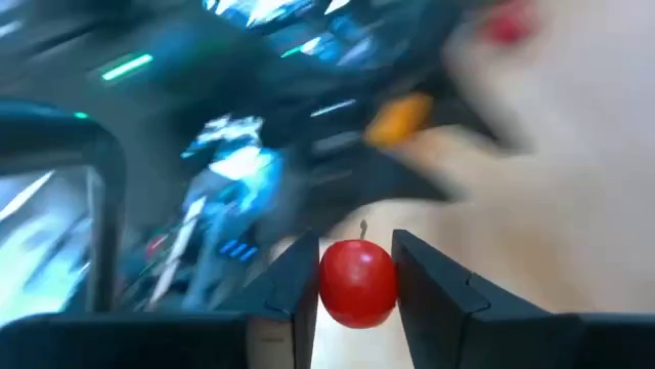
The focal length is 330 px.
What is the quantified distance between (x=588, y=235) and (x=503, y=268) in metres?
0.047

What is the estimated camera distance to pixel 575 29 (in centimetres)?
21.4

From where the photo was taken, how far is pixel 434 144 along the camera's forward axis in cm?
29.6

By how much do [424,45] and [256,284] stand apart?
0.116 metres

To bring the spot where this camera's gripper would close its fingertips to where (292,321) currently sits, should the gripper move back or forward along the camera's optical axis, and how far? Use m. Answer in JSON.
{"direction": "back", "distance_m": 0.053}

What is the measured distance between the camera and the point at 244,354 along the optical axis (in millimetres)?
35

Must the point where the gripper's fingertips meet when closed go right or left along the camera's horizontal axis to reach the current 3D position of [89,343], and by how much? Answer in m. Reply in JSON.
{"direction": "left", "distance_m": 0.035}

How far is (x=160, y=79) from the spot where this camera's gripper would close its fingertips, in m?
0.095

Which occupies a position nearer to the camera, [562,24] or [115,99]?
[115,99]

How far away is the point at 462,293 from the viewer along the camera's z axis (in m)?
0.065

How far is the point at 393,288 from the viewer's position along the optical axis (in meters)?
0.093

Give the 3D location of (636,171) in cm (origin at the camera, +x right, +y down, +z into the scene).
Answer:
(14.1, -0.8, 15.1)

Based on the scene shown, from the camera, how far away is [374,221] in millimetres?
329

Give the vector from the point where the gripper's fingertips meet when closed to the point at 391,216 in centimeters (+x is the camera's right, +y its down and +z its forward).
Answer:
(4.7, 0.8, 19.8)

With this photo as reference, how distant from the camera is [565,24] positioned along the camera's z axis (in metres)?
0.224

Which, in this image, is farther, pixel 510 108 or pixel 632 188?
pixel 510 108

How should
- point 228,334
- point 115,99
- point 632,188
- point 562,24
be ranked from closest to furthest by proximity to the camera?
point 228,334
point 115,99
point 632,188
point 562,24

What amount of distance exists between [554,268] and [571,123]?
85 mm

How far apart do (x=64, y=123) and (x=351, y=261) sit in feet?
0.327

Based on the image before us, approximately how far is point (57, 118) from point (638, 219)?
227 mm

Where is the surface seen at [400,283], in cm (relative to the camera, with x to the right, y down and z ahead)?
(2.0, 2.6, 9.2)

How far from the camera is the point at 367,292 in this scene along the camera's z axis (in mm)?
88

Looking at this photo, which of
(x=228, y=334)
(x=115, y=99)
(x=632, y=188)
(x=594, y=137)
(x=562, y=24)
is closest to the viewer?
(x=228, y=334)

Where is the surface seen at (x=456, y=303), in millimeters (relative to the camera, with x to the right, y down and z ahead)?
(24, 22, 61)

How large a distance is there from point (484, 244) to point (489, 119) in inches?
3.05

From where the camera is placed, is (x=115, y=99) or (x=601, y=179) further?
(x=601, y=179)

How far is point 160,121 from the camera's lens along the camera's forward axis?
121 mm
